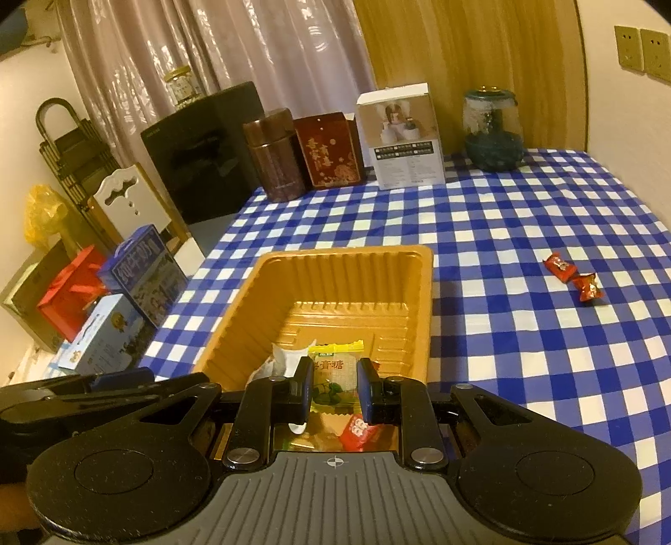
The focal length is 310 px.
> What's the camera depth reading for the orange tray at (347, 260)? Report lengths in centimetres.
Roughly 36.5 cm
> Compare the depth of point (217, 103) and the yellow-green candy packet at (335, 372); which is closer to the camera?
The yellow-green candy packet at (335, 372)
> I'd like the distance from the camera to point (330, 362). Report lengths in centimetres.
Roughly 14.2 cm
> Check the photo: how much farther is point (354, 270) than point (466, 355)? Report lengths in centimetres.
Roughly 7.9 cm
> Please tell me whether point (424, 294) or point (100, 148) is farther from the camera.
Point (100, 148)
